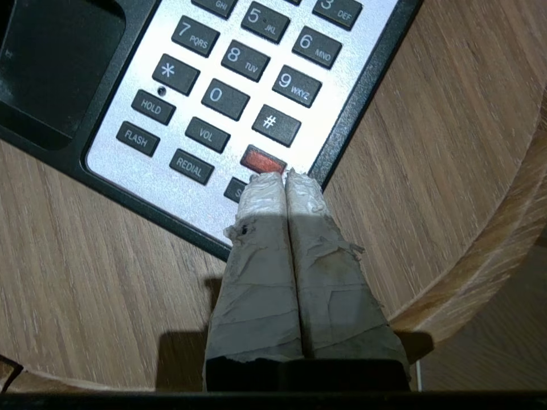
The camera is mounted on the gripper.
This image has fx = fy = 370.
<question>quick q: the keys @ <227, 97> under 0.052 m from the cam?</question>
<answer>no</answer>
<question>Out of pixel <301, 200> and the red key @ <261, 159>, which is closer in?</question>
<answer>Pixel <301, 200> is closer.</answer>
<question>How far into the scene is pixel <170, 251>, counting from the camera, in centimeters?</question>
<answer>It's about 15.5 cm away.</answer>
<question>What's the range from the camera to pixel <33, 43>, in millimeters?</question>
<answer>Maybe 137 mm.</answer>
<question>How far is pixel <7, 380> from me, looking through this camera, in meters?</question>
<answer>About 0.142 m from the camera.</answer>
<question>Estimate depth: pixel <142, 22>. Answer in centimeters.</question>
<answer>It's roughly 12.8 cm from the lens.</answer>
